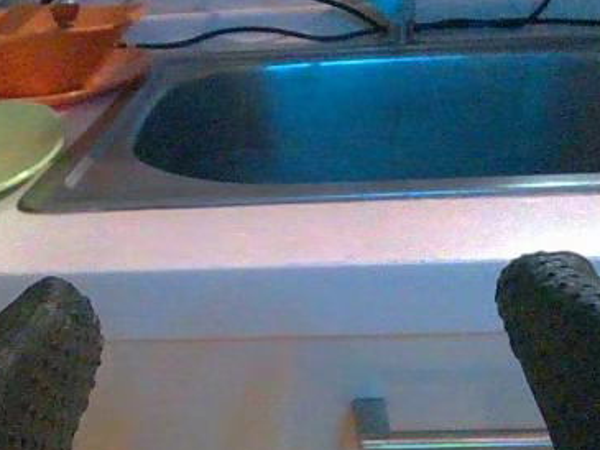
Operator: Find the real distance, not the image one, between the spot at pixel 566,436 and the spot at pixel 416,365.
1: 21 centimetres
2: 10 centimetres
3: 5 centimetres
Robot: 1
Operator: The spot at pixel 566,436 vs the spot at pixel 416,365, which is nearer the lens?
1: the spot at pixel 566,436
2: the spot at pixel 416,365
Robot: 1
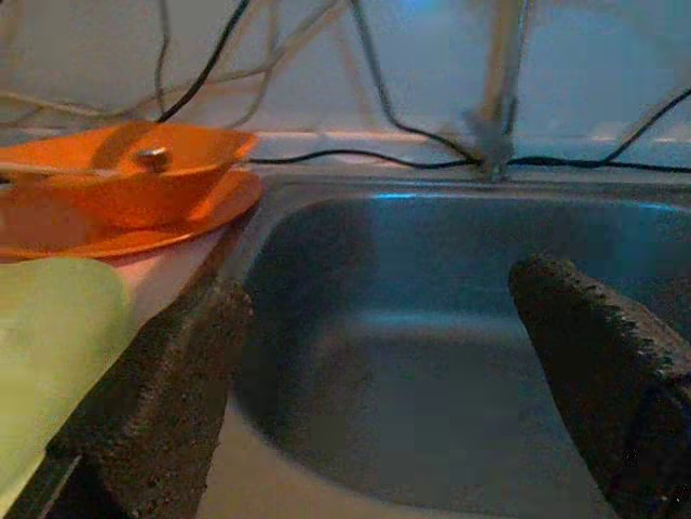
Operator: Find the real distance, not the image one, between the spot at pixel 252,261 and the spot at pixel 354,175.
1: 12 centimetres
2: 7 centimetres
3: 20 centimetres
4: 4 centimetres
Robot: 3
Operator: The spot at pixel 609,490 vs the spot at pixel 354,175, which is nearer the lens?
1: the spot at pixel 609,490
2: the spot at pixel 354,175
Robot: 1
